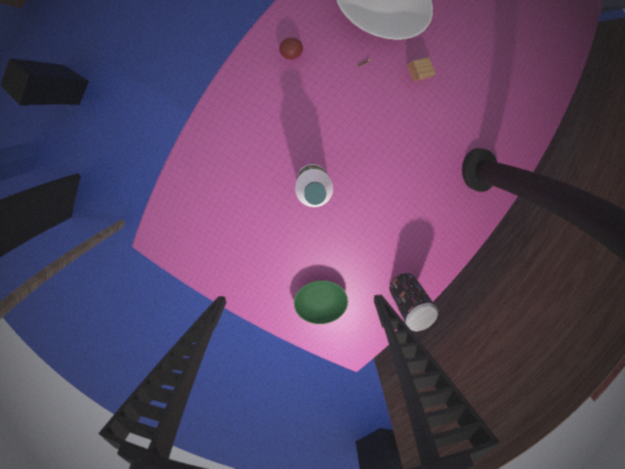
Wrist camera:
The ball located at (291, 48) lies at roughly 34.0 centimeters from the camera.
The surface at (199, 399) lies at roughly 212.0 centimeters from the camera.
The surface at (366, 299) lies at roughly 55.6 centimeters from the camera.
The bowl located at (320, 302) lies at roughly 55.0 centimeters from the camera.
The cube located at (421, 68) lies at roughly 35.7 centimeters from the camera.
